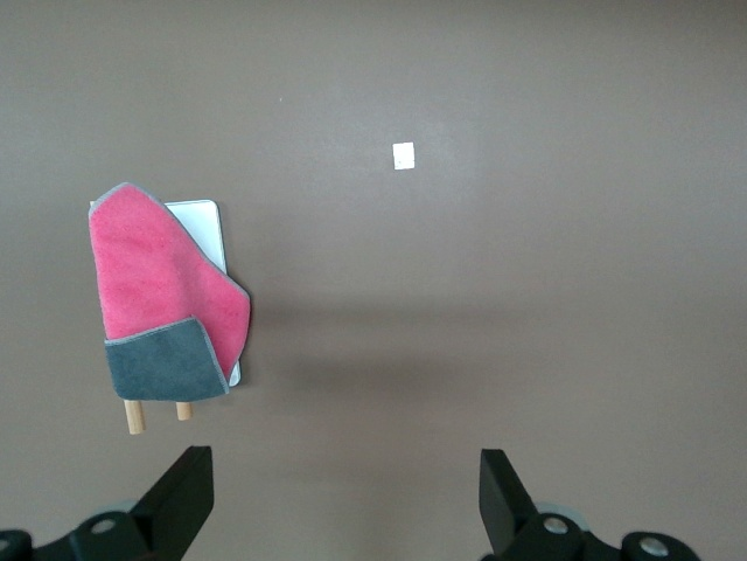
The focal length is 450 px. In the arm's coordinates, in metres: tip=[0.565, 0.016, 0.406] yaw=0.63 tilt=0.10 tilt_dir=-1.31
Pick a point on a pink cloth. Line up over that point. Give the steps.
Pink cloth: pixel (156, 279)
Spot straight below the gripper: (380, 275)
Gap right in the image ≈ -0.229 m
Gap up in the image ≈ 0.017 m
Image right, in the arm's axes = (cos(yaw), sin(yaw)) = (cos(0.63), sin(0.63)) = (0.808, 0.589)
Image up, in the arm's axes = (-sin(yaw), cos(yaw)) = (-0.589, 0.808)
Move = gap right × image right + gap up × image up = -0.229 × (0.808, 0.589) + 0.017 × (-0.589, 0.808) = (-0.195, -0.121) m
New position = tip + move = (0.565, 0.016) + (-0.195, -0.121) = (0.370, -0.105) m
Distance to move = √((-0.195)² + (-0.121)²) = 0.229 m
Lined up to begin with (within 0.02 m)? 0.229 ≥ 0.02, so no
